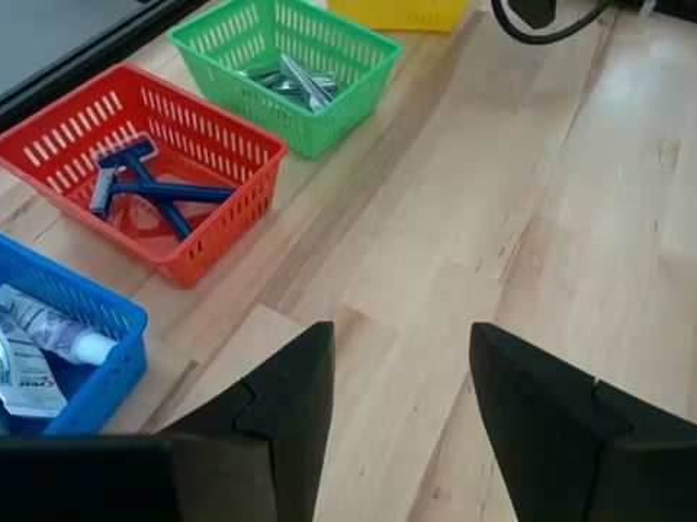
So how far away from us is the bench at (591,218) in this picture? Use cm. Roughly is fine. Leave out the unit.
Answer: 35
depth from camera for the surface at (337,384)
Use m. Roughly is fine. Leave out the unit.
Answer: 0.27
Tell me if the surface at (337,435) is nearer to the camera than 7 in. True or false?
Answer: false
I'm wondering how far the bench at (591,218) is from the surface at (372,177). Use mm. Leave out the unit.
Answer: 169
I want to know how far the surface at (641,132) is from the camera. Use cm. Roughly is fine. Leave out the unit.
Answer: 41
